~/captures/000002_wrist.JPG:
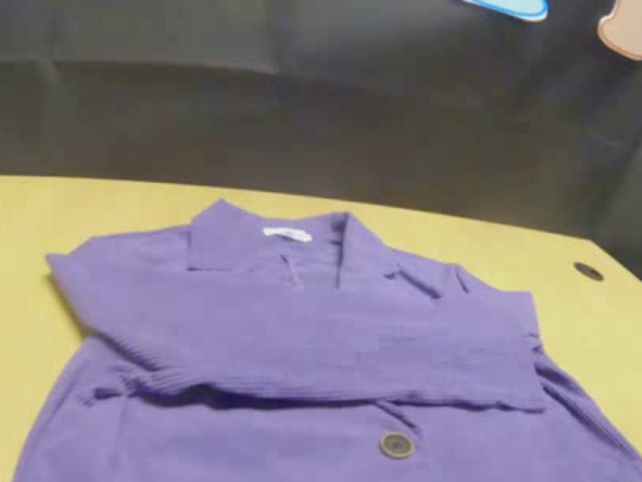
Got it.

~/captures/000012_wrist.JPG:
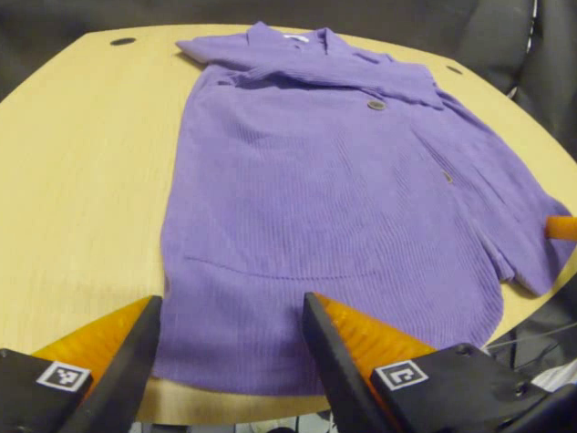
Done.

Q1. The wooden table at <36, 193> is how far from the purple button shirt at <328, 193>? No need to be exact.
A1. about 256 millimetres

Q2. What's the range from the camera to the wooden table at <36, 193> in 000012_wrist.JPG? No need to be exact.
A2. about 182 millimetres

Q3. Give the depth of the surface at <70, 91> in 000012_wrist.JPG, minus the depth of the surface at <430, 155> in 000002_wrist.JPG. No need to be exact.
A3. -510 millimetres

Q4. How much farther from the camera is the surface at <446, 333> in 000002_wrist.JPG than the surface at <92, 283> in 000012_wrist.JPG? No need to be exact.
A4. 281 millimetres

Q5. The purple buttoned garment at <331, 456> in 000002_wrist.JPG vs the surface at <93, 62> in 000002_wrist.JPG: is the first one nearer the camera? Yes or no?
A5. yes

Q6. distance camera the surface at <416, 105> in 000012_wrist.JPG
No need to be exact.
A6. about 407 millimetres

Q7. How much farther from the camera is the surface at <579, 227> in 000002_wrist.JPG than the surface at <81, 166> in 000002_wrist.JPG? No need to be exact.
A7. about 217 millimetres

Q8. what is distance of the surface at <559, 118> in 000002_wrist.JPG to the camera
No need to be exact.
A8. about 815 millimetres

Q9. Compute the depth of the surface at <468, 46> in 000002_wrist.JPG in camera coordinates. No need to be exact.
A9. about 727 millimetres

